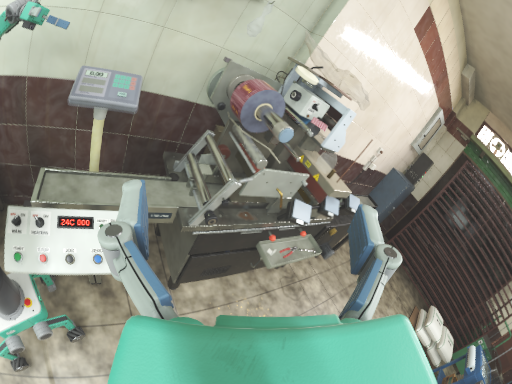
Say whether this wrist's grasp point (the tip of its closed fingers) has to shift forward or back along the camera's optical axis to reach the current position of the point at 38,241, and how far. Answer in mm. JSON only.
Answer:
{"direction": "forward", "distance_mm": 300}

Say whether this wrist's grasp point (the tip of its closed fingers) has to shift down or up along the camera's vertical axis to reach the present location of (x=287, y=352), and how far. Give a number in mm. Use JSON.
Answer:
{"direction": "down", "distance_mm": 22}

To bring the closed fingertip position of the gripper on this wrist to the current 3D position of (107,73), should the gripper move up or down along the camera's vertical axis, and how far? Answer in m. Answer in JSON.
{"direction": "up", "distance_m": 0.519}

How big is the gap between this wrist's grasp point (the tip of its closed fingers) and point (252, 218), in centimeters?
99.8

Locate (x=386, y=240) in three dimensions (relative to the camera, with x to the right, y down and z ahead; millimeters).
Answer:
(2639, 981, 3851)

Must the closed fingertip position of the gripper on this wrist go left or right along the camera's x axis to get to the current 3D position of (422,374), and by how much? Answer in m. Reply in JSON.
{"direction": "right", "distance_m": 0.038}

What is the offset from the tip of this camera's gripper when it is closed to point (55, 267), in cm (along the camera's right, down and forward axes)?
(-60.0, 21.7, 31.2)

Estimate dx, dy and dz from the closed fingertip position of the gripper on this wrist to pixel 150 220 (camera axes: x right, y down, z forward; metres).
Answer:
(-0.455, 0.113, 0.746)

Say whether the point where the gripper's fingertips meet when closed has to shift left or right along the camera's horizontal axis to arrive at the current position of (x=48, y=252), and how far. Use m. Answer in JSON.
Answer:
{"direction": "left", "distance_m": 0.628}

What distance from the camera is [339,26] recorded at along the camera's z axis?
101.7 cm

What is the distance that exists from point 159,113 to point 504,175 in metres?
4.89

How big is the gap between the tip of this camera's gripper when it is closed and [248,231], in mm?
1026

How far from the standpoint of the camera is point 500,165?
204.0 cm

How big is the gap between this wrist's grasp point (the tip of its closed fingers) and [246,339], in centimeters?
9.2

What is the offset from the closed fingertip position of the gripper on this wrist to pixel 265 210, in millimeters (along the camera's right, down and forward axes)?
(53, 93, 1096)

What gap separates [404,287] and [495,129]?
3.37m

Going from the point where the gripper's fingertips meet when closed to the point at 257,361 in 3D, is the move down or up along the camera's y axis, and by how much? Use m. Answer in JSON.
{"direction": "down", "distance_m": 0.022}

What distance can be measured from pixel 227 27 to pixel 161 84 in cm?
47.3

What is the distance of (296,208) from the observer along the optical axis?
1.09 meters

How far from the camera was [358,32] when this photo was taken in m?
1.08
